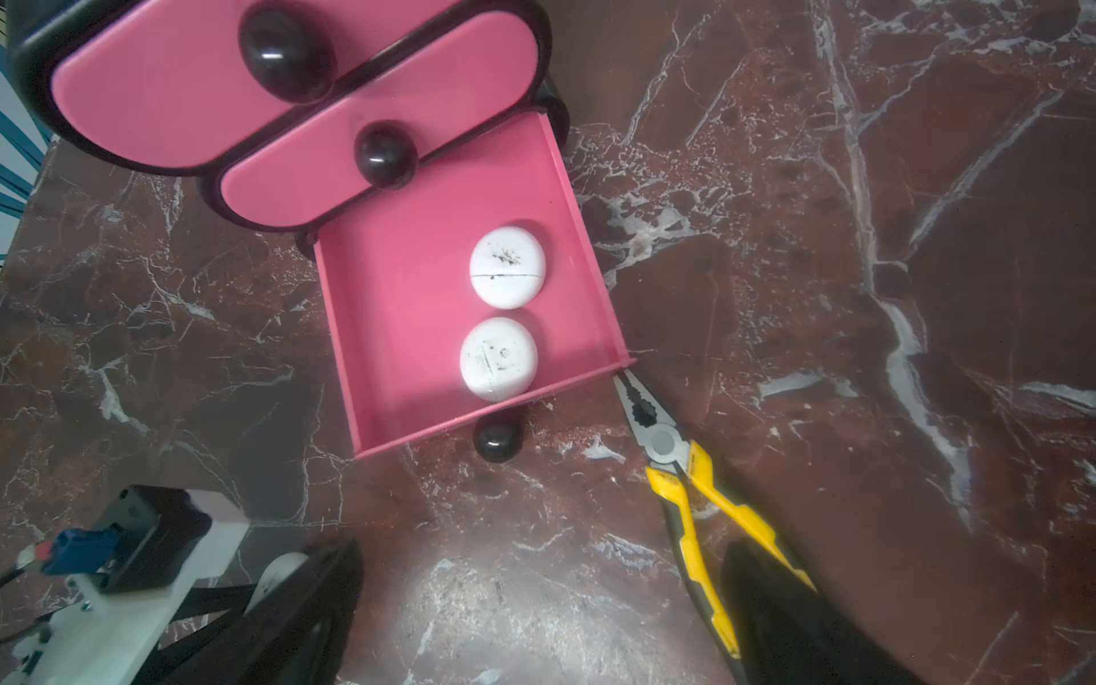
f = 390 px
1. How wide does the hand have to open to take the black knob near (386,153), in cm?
around 2.9 centimeters
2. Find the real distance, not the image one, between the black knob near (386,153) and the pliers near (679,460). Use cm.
around 21.4 centimeters
